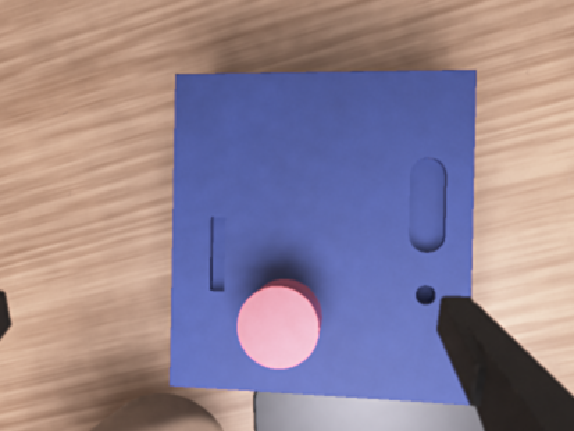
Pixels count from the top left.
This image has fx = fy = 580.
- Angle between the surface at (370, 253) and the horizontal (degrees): 0
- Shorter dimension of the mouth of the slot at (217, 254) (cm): 0.7
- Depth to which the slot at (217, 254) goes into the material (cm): 0.5
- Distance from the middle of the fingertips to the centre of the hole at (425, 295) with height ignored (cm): 5.8
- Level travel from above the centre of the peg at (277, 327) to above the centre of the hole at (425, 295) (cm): 6.1
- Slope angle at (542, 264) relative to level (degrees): 0
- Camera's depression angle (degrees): 84
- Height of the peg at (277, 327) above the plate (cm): 2.7
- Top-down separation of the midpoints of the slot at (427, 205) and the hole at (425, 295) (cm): 3.9
